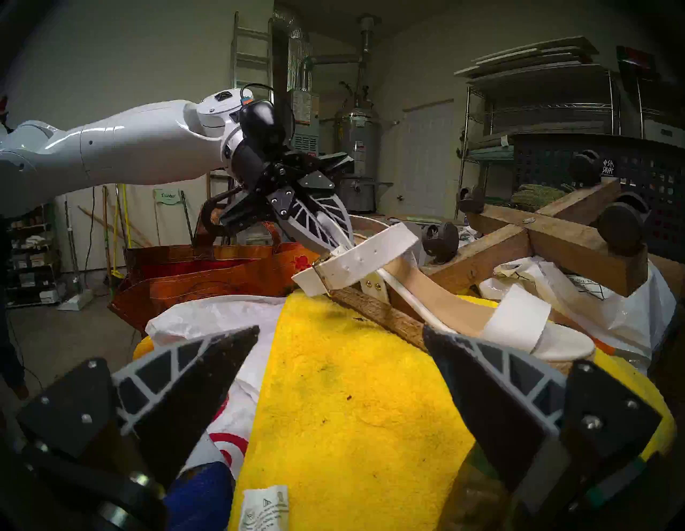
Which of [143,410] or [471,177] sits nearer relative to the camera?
[143,410]

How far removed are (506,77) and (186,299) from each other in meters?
2.442

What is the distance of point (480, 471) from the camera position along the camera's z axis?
9.0 centimetres

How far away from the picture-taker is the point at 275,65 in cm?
266.5

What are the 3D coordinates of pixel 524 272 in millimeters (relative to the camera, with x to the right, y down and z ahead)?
(223, 17, 291)

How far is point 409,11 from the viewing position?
260.4 cm

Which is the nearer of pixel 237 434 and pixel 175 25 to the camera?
pixel 237 434

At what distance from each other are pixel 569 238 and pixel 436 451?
26.0cm

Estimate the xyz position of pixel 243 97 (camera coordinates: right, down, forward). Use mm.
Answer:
(-113, -192, 288)

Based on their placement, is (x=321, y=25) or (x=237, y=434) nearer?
(x=237, y=434)

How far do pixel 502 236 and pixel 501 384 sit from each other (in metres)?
0.310

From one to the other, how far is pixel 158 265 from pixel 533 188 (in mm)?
677

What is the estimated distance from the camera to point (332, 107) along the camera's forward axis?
11.579ft

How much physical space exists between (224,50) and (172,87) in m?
0.659

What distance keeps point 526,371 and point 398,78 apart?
4.038 meters

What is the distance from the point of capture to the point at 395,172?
137.06 inches

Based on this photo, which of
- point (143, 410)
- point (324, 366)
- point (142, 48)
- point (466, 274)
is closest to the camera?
point (143, 410)

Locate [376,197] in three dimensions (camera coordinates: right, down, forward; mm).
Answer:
(542, -906, 3772)

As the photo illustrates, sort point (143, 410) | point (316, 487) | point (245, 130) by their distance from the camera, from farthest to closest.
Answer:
point (245, 130), point (316, 487), point (143, 410)

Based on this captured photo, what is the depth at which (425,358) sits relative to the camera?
0.582ft

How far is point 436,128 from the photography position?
9.376 ft

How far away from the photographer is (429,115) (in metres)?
2.917

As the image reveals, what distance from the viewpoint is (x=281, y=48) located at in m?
2.665
